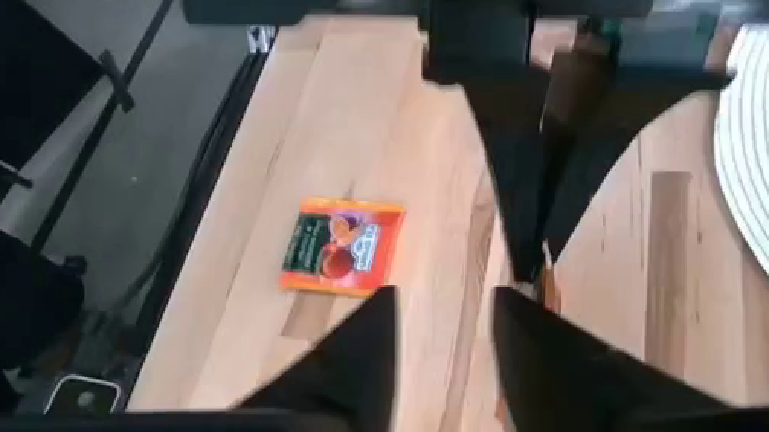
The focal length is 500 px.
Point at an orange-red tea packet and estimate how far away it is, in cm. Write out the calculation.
Position in the image: (344, 237)
Edges: (336, 292), (347, 201)
Apparent size = sqrt((347 - 336)**2 + (292 - 201)**2) = 92 px
Actual size ~ 6.5 cm
Distance from the camera = focal length * actual size / apparent size = 500 * 6.5 / 92 = 35.3 cm
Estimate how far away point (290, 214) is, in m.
0.36
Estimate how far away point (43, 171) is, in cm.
190.4
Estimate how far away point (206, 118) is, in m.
1.73
